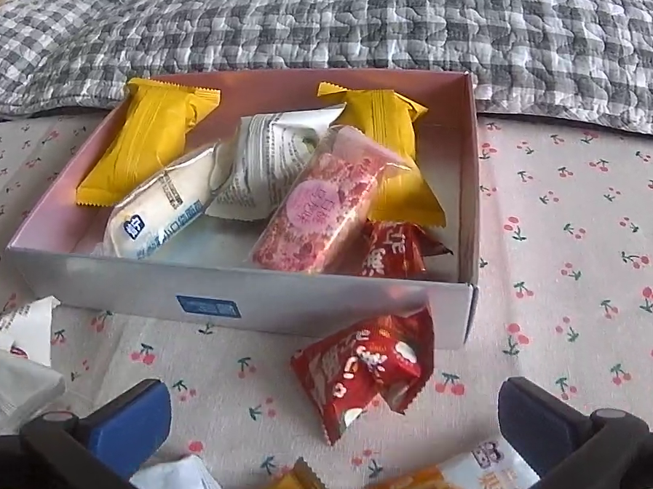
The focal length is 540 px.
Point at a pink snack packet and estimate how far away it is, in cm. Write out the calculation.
Location: (324, 209)
Opposite edges: (292, 187), (360, 231)
Size in pixels = √((360 − 292)² + (231 − 187)²) = 81 px
True size ≈ 4.1 cm
Depth = focal length × true size / size in pixels = 540 × 4.1 / 81 = 27.3 cm
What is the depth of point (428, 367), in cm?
21.6
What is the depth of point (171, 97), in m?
0.36
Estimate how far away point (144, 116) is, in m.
0.34
